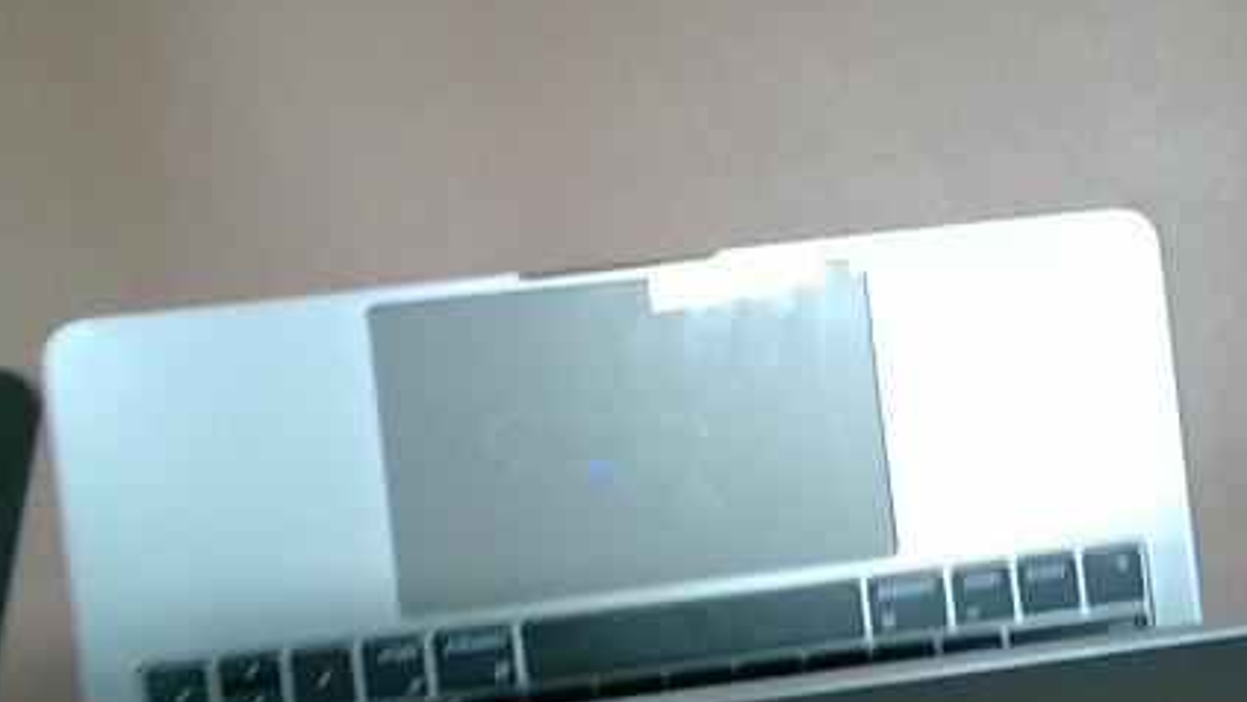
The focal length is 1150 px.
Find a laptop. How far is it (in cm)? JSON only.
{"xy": [399, 508], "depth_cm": 30.5}
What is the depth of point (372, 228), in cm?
31.2
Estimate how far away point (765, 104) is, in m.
0.32
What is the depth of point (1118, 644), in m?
0.16
